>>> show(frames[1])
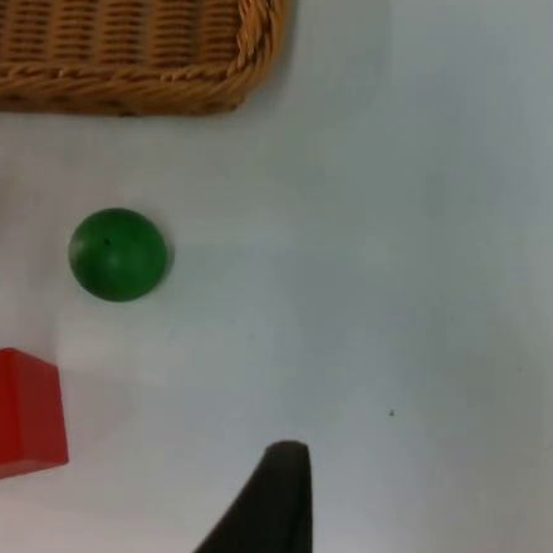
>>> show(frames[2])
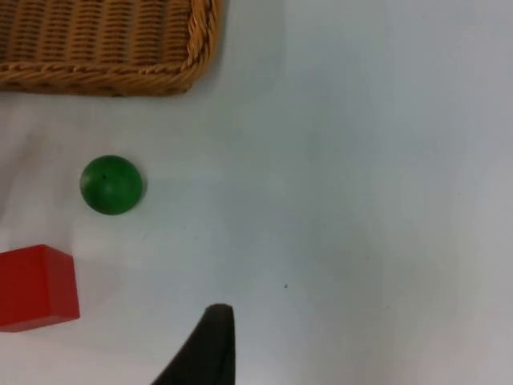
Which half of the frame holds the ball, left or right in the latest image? left
